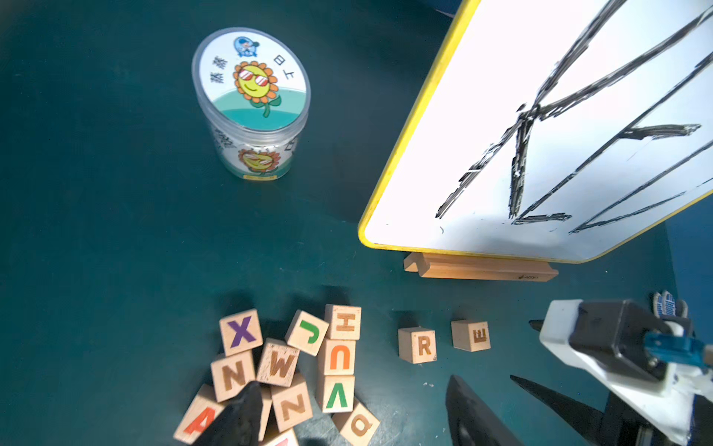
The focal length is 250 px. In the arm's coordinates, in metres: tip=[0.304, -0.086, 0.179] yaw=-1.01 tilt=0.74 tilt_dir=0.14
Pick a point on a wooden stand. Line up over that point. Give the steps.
Wooden stand: at (432, 265)
Where the gripper would land: (298, 333)
Offset right in the image ≈ 0.124 m
Offset up in the image ≈ 0.056 m
Image right, in the arm's axes = (cos(yaw), sin(yaw)) = (cos(-1.01), sin(-1.01)) = (0.532, -0.847)
Image up, in the arm's axes = (-sin(yaw), cos(yaw)) = (0.847, 0.532)
Move = offset right × image right + offset up × image up = 0.124 × (0.532, -0.847) + 0.056 × (0.847, 0.532) = (0.113, -0.075) m
Goal = tip + move = (0.304, -0.086) + (0.113, -0.075) = (0.417, -0.161) m
Distance to move = √(0.113² + (-0.075)²) = 0.136 m
Lined up to begin with (within 0.02 m)? 0.136 ≥ 0.02, so no
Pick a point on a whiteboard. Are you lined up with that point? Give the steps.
Whiteboard: at (560, 123)
Where the gripper would land: (298, 333)
Offset right in the image ≈ 0.141 m
Offset up in the image ≈ 0.131 m
Image right, in the arm's axes = (cos(yaw), sin(yaw)) = (cos(-1.01), sin(-1.01)) = (0.532, -0.847)
Image up, in the arm's axes = (-sin(yaw), cos(yaw)) = (0.847, 0.532)
Move = offset right × image right + offset up × image up = 0.141 × (0.532, -0.847) + 0.131 × (0.847, 0.532) = (0.186, -0.050) m
Goal = tip + move = (0.304, -0.086) + (0.186, -0.050) = (0.490, -0.136) m
Distance to move = √(0.186² + (-0.050)²) = 0.193 m
Lined up (within 0.02 m)? 0.193 ≥ 0.02, so no
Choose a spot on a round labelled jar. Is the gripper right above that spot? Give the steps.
Round labelled jar: at (251, 82)
Where the gripper would land: (298, 333)
Offset right in the image ≈ -0.049 m
Offset up in the image ≈ 0.175 m
Image right, in the arm's axes = (cos(yaw), sin(yaw)) = (cos(-1.01), sin(-1.01)) = (0.532, -0.847)
Image up, in the arm's axes = (-sin(yaw), cos(yaw)) = (0.847, 0.532)
Move = offset right × image right + offset up × image up = -0.049 × (0.532, -0.847) + 0.175 × (0.847, 0.532) = (0.122, 0.135) m
Goal = tip + move = (0.304, -0.086) + (0.122, 0.135) = (0.426, 0.049) m
Distance to move = √(0.122² + 0.135²) = 0.182 m
Lined up (within 0.02 m)? 0.182 ≥ 0.02, so no
